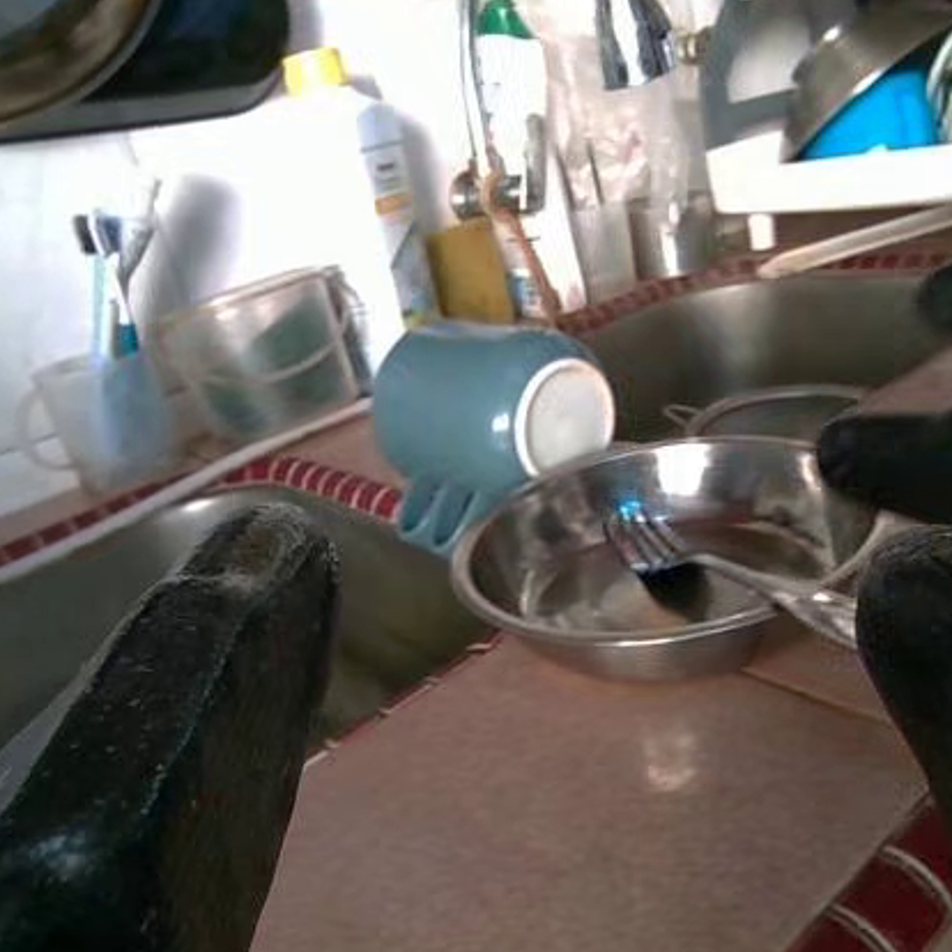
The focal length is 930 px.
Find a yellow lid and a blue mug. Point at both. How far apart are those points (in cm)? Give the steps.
Yellow lid: at (309, 72), depth ~ 60.4 cm
Blue mug: at (484, 408), depth ~ 39.3 cm
Offset in the image plane ~ 26.7 cm
Depth offset = 60.4 - 39.3 = 21.1 cm
Straight-line distance = sqrt(offset in the image plane**2 + depth offset**2) = sqrt(26.7**2 + 21.1**2) = 34.0 cm
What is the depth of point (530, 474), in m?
0.386
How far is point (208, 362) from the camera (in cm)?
55.8
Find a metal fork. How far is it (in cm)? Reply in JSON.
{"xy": [642, 539], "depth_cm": 35.6}
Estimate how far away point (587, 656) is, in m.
0.270
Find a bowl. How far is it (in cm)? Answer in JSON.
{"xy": [539, 573], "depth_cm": 33.8}
